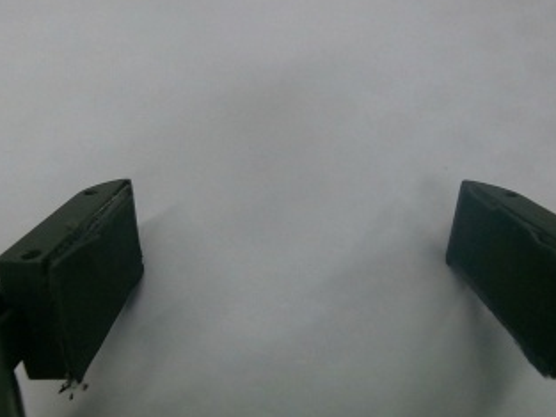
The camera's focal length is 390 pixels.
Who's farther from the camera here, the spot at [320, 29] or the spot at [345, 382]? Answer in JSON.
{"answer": "spot at [320, 29]"}
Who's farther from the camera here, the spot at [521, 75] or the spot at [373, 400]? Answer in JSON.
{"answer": "spot at [521, 75]"}
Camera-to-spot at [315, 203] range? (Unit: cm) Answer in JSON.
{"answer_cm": 11.1}
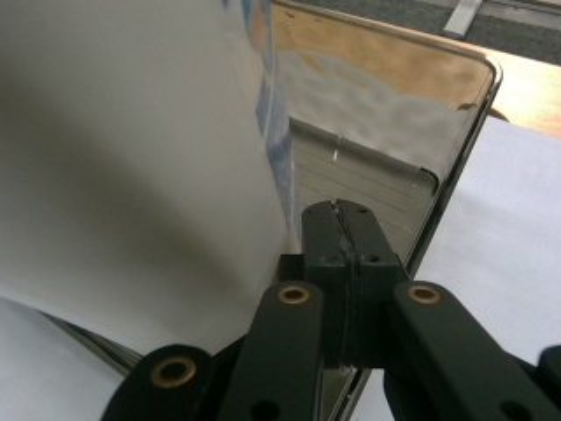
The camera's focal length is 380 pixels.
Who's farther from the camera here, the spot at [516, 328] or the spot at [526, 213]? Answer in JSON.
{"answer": "spot at [526, 213]"}
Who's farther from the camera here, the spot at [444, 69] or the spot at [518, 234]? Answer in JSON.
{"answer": "spot at [518, 234]"}
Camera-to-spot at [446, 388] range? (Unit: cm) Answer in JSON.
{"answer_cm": 5.0}
